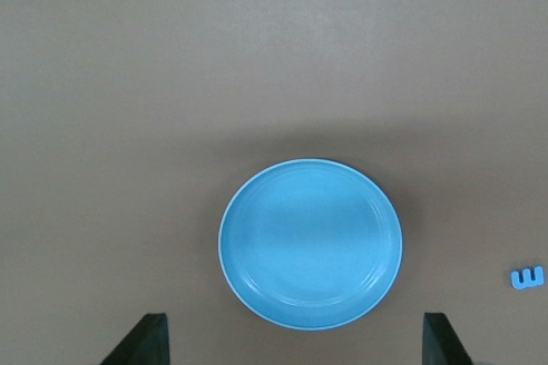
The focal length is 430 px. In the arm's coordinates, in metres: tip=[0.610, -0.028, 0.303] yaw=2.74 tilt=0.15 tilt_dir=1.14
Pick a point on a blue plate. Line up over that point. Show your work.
Blue plate: pixel (309, 244)
Spot straight below the gripper: (315, 150)
Gap right in the image ≈ -0.010 m
Gap up in the image ≈ -0.105 m
Image right, in the arm's axes = (cos(yaw), sin(yaw)) = (cos(2.74), sin(2.74)) = (-0.920, 0.391)
Image up, in the arm's axes = (-sin(yaw), cos(yaw)) = (-0.391, -0.920)
Move = gap right · image right + gap up · image up = -0.010 · (-0.920, 0.391) + (-0.105) · (-0.391, -0.920) = (0.050, 0.093) m
New position = tip + move = (0.610, -0.028) + (0.050, 0.093) = (0.660, 0.065) m
Length of the move = √(0.050² + 0.093²) = 0.106 m
Lined up already (within 0.02 m)? 0.106 ≥ 0.02, so no
